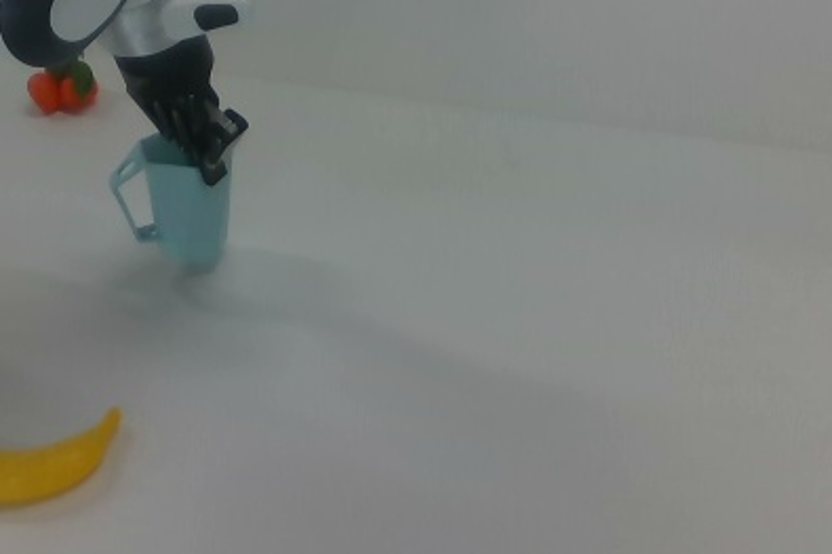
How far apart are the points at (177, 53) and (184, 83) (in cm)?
2.8
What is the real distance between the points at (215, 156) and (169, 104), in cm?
5.7
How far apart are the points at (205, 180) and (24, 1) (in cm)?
31.8
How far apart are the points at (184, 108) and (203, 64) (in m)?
0.047
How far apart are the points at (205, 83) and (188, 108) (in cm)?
2.8
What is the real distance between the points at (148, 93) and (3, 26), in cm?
18.5
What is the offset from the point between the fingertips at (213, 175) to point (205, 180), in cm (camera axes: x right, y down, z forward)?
-0.7, 0.3, -1.3
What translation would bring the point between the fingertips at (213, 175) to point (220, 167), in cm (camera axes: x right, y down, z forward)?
0.7, -0.8, -2.2
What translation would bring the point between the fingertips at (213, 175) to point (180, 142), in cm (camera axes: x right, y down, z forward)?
-2.7, -2.9, -3.4
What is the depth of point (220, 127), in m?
1.018
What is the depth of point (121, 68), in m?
0.993
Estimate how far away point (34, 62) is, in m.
0.860
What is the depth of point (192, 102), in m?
1.007
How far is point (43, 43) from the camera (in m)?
0.844
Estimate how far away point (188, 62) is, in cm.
98.3
